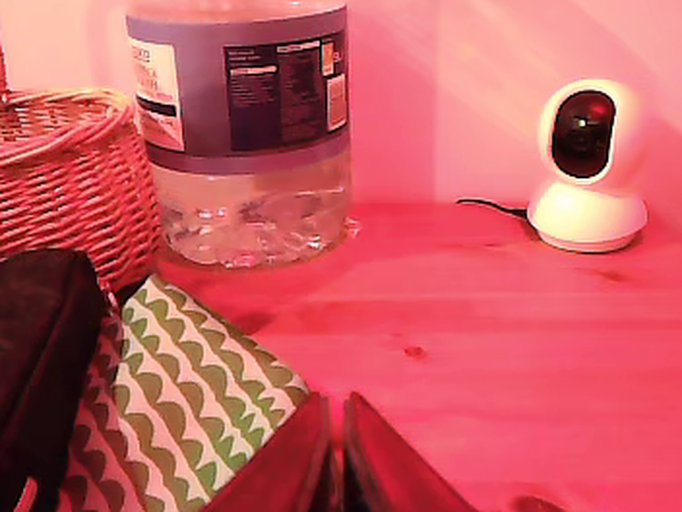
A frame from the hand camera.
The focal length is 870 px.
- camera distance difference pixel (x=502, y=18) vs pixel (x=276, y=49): 4 in
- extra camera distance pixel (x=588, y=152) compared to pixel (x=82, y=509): 11 in
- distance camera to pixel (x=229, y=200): 23 in
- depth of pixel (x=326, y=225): 25 in
